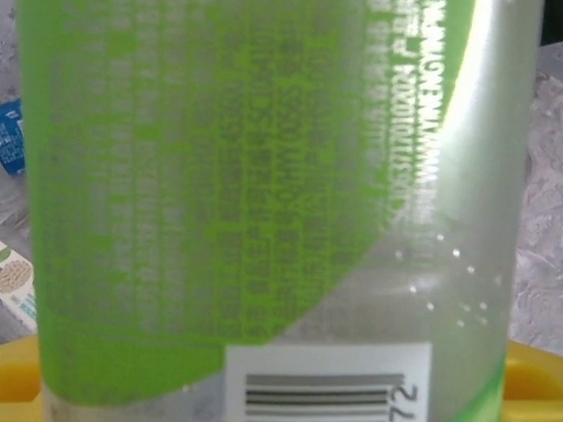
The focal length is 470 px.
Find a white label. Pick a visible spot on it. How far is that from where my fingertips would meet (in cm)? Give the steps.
Where the fingertips would meet: at (264, 339), depth: about 9.3 cm
White label: at (292, 395), depth: about 4.9 cm
Forward = object depth - fingertip depth = 4.9 - 9.3 = -4.4 cm
Right of the fingertips: about 0.2 cm
Down from the fingertips: about -1.1 cm
Distance = sqrt(forward^2 + right^2 + down^2) = sqrt((-4.4)^2 + 0.2^2 + (-1.1)^2) = 4.5 cm
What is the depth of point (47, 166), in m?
0.053
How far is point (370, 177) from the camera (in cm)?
4.9
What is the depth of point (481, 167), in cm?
5.2
